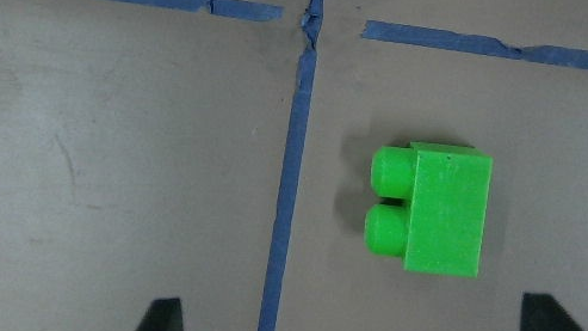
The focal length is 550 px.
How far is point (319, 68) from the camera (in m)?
0.309
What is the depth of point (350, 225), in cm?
31.8
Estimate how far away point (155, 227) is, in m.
0.324
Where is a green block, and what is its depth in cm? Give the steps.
Position in the image: (433, 228)
Endpoints: (420, 270), (434, 144)
Size in pixels = √((434 − 420)² + (270 − 144)²) = 127 px
Physical size ≈ 6.4 cm
Distance = focal length × physical size / size in pixels = 550 × 6.4 / 127 = 27.7 cm
